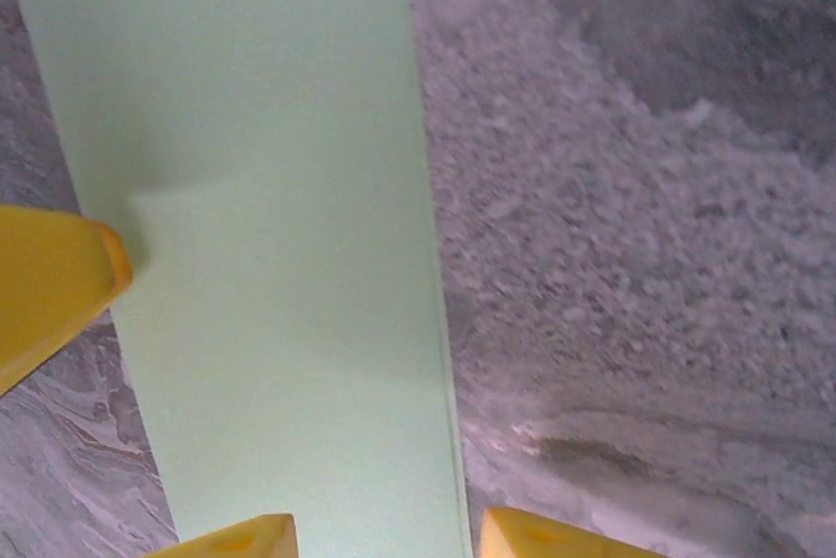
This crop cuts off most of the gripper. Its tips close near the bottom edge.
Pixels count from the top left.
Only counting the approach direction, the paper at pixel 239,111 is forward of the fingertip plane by 5 cm.
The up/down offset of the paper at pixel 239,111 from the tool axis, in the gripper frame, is 6 cm up.
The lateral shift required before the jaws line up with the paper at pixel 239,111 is 3 cm left.
